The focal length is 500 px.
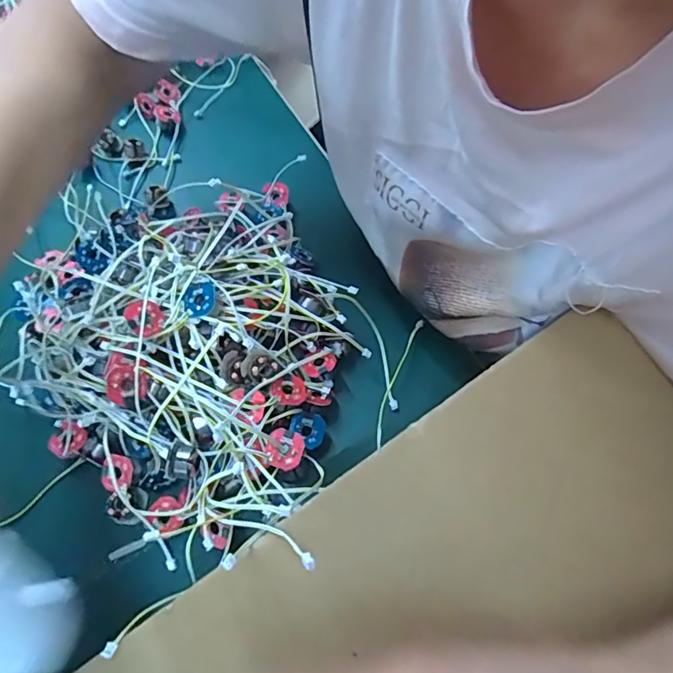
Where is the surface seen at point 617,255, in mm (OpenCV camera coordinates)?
(104, -30, 186)

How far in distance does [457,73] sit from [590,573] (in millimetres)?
196

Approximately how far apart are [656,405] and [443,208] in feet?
0.440

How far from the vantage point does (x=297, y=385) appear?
27.7 cm

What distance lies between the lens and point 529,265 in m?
0.221

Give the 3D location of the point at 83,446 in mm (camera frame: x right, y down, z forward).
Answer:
(-141, 61, 281)

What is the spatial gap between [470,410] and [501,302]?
0.191 ft

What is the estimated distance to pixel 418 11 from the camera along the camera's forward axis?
0.602 ft

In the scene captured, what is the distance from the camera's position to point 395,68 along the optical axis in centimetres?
20.7

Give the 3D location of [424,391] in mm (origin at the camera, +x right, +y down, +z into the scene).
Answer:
(52, 32, 295)

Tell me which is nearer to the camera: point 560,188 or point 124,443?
point 560,188

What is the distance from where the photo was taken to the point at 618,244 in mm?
185

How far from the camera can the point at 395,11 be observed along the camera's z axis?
0.192m

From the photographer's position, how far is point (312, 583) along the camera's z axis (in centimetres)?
20.7

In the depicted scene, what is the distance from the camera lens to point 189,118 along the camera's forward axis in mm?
432

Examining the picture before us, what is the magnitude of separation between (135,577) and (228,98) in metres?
0.369

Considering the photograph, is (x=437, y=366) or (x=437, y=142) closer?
(x=437, y=142)

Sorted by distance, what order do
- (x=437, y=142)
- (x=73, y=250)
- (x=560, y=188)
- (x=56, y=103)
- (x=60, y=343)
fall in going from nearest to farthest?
1. (x=560, y=188)
2. (x=437, y=142)
3. (x=56, y=103)
4. (x=60, y=343)
5. (x=73, y=250)

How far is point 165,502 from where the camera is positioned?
0.872 ft

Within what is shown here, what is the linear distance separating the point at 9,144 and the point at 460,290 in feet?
0.718

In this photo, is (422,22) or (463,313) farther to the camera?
(463,313)

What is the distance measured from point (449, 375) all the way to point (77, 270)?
26.1cm

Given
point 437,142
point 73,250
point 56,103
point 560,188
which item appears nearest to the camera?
point 560,188
